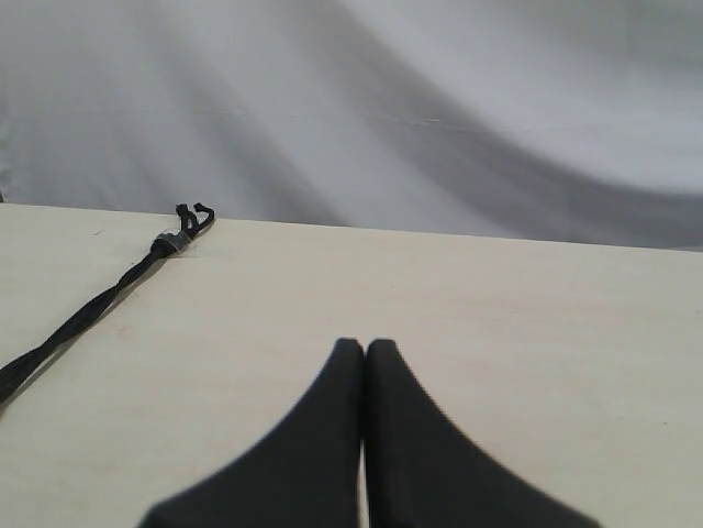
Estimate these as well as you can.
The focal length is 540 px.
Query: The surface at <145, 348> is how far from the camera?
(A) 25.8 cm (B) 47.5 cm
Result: B
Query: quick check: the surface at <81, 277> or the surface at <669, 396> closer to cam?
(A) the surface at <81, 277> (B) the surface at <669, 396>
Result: B
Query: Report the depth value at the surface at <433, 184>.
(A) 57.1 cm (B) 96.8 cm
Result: B
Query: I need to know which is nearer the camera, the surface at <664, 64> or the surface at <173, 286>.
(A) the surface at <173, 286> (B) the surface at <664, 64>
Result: A
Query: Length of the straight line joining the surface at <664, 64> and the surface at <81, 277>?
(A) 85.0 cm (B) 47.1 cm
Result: A
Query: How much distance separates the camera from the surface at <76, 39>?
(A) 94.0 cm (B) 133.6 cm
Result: A
